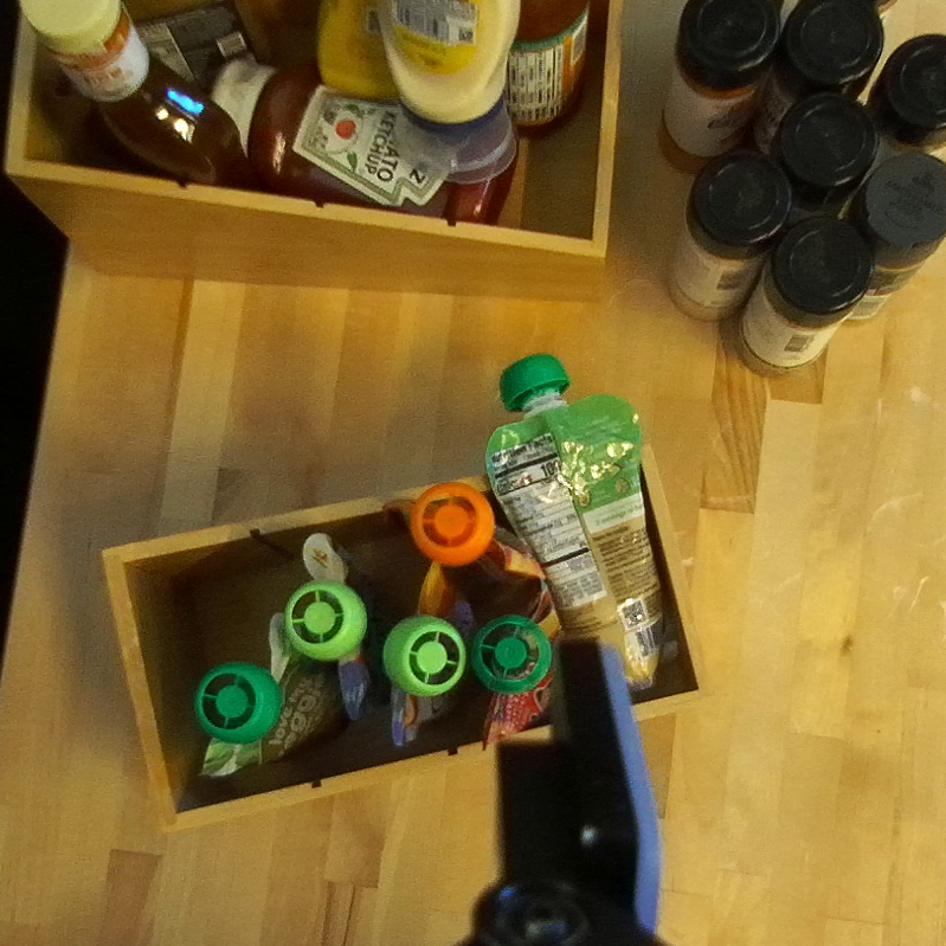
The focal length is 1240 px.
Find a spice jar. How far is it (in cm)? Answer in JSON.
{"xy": [818, 266], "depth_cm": 54.2}
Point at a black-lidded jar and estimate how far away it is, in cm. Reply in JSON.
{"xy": [739, 195], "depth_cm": 54.7}
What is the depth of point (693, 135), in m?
0.62
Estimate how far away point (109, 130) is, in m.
0.54
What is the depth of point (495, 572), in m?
0.60
